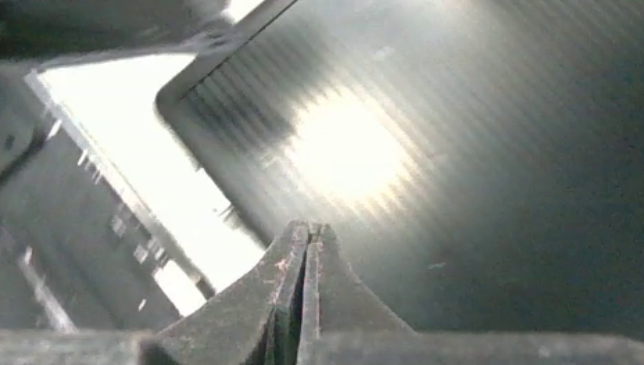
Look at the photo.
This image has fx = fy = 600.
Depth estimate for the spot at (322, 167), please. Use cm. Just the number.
28.0

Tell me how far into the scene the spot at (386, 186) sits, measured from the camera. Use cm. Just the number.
27.8

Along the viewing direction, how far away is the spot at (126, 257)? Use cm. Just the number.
32.8

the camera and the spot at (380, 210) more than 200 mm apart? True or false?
True.

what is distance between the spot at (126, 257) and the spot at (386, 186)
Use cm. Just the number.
14.9

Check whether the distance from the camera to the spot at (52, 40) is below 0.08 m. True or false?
False.

